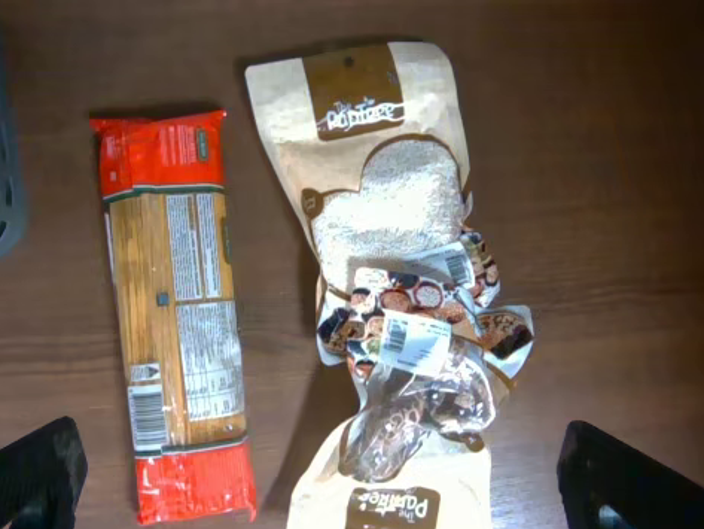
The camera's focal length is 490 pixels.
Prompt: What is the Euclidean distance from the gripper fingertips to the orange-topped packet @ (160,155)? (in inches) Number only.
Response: 11.6

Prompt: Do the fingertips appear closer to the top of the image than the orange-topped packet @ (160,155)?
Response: no

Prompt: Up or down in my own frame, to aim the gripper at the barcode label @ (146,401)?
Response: down

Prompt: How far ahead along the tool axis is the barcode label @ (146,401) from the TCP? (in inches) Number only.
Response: 7.5

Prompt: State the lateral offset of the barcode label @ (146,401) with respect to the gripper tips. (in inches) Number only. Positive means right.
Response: -4.8

